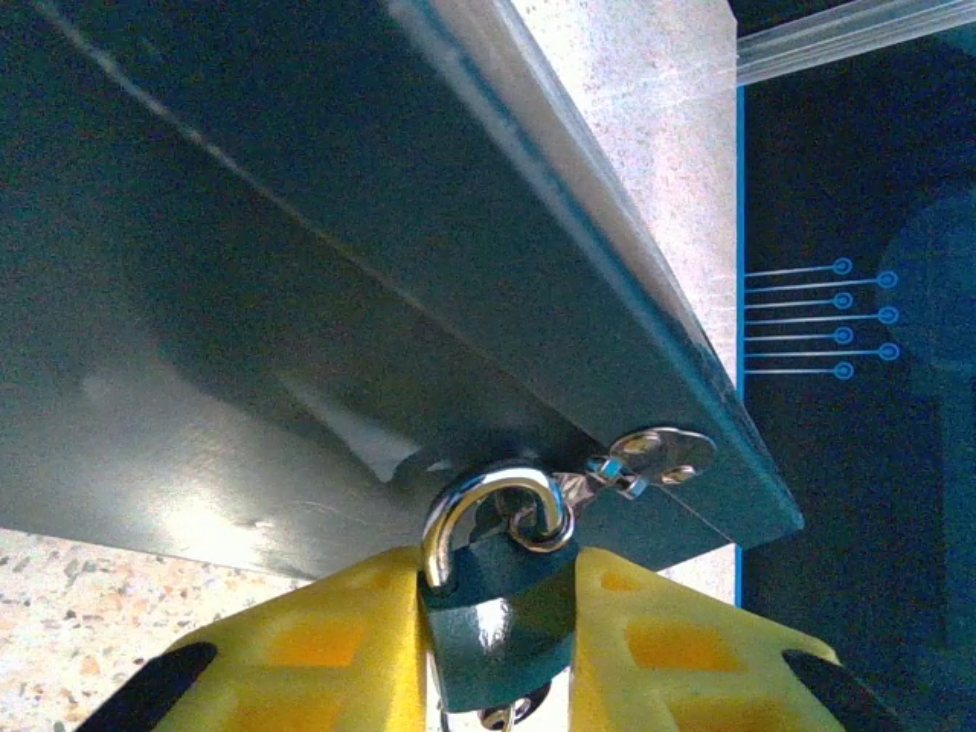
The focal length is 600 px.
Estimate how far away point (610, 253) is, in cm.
5.4
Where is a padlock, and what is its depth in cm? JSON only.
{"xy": [499, 593], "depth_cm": 7.9}
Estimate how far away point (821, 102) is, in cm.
65.0
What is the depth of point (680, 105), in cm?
47.4
